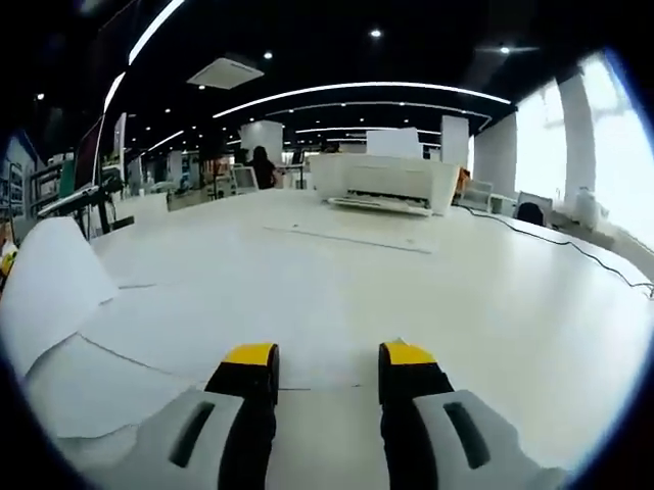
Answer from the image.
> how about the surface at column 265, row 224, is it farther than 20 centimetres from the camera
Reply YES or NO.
YES.
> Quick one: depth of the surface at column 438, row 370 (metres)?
0.07 metres.
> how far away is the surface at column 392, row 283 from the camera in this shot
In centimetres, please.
21 centimetres.
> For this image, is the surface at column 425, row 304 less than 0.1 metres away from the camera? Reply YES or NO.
NO.
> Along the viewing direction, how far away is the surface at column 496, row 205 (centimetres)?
225 centimetres.
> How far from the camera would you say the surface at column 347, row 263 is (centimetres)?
25 centimetres.
